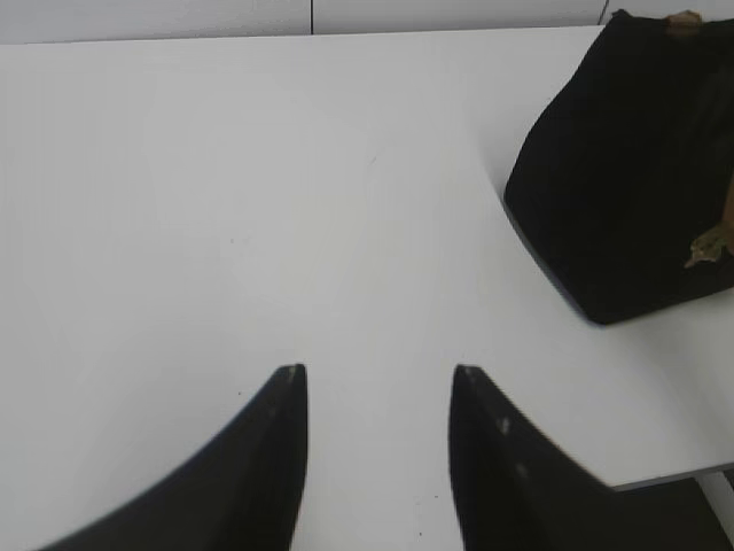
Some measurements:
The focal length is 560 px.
Seen from the camera, the spot at (434, 519) lies at a depth of twenty-seven centimetres.
The distance between the lens and the spot at (639, 464) is thirty centimetres.
The spot at (311, 24) sits deeper in the scene than the spot at (686, 410), by twenty-eight centimetres.
Measured in 3D, the distance from the spot at (639, 464) to the spot at (686, 410) is five centimetres.
From the viewpoint of this photo, the spot at (326, 256) is thirty-eight centimetres away.
